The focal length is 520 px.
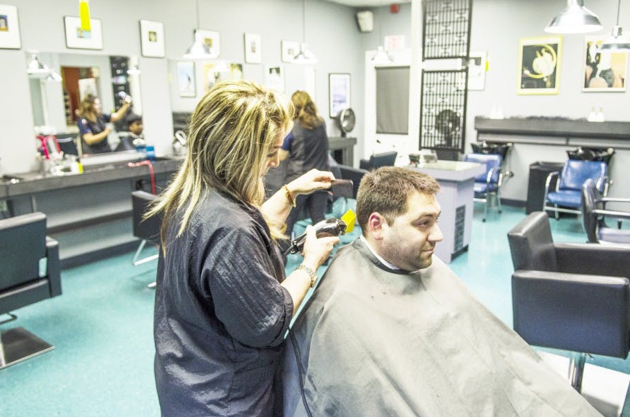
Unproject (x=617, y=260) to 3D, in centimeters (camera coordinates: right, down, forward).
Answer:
(148, 25, 251)

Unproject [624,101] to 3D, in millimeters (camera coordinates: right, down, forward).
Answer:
(3300, -1144, 5471)

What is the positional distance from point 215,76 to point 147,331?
10.0 ft

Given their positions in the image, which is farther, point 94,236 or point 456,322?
point 94,236

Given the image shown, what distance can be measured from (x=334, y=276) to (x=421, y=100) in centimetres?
308

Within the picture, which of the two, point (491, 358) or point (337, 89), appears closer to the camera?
point (491, 358)

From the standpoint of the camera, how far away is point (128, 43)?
4.53 metres

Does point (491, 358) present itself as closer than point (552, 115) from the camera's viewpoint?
Yes

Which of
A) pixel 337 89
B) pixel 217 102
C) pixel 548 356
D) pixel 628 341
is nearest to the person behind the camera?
pixel 217 102

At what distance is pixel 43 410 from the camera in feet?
7.62

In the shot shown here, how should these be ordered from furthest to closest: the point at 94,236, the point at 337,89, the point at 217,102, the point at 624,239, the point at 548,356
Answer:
the point at 337,89, the point at 94,236, the point at 624,239, the point at 548,356, the point at 217,102

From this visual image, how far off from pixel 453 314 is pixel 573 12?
2.36 m

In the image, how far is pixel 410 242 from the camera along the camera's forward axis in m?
1.46

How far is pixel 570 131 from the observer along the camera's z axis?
5.61 m

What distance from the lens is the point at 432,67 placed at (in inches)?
184

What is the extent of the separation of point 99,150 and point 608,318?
400 centimetres

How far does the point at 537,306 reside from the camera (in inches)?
84.2

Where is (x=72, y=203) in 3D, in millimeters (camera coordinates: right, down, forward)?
(-1978, -42, 4263)

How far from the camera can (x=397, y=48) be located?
7.07m

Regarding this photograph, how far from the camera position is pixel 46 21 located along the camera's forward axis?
399 centimetres

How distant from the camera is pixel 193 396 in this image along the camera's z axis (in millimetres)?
1110

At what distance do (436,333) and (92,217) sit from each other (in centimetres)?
372

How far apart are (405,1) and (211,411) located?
674 centimetres
